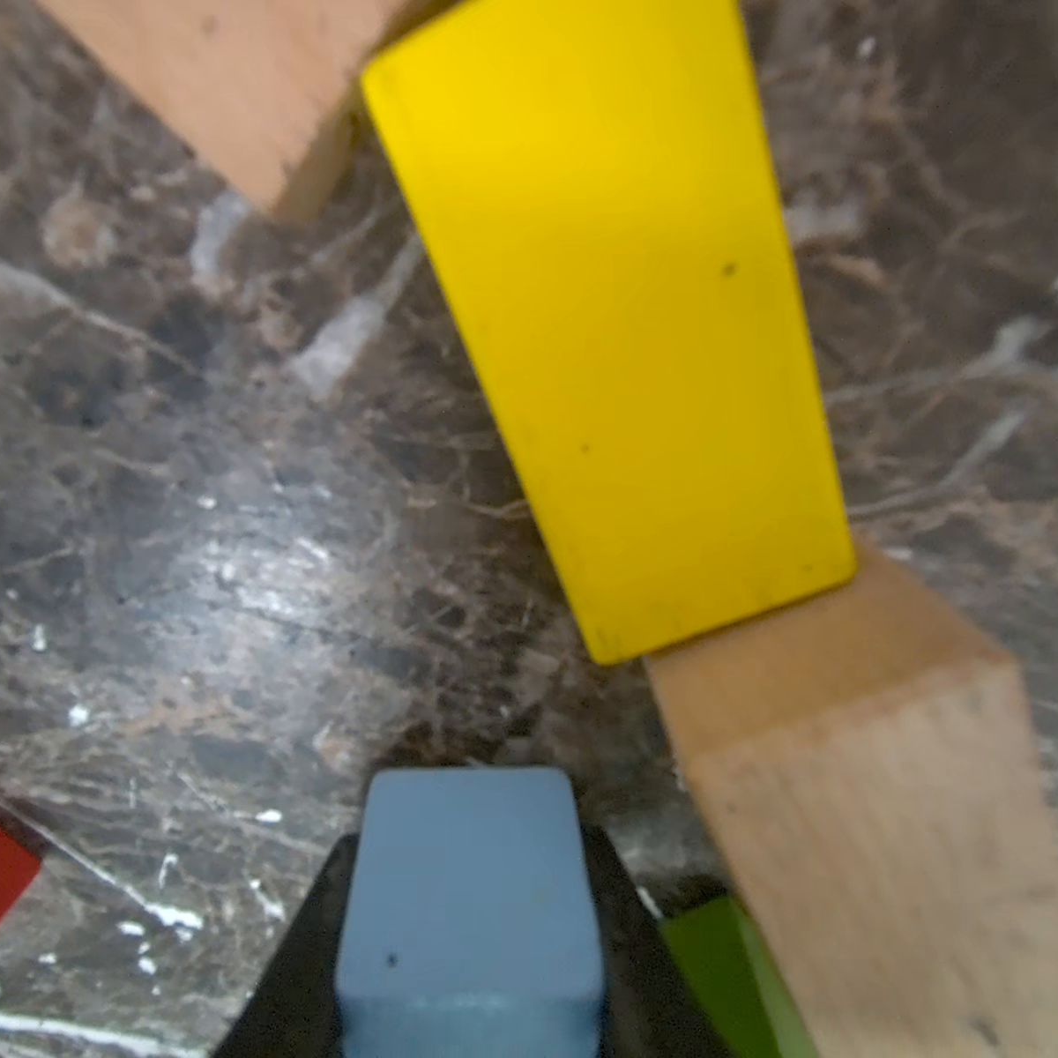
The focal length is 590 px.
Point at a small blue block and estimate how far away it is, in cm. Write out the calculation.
Position in the image: (470, 949)
Edge pixels: (346, 912), (595, 912)
Size in the image = 595 - 346 = 249 px
Real size: about 3.2 cm
Distance from the camera = focal length * real size / size in the image = 590 * 3.2 / 249 = 7.6 cm
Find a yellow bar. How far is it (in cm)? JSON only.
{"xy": [570, 119], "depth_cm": 4.9}
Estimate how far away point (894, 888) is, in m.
0.060
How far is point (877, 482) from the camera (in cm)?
7.5
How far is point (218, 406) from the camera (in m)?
0.076
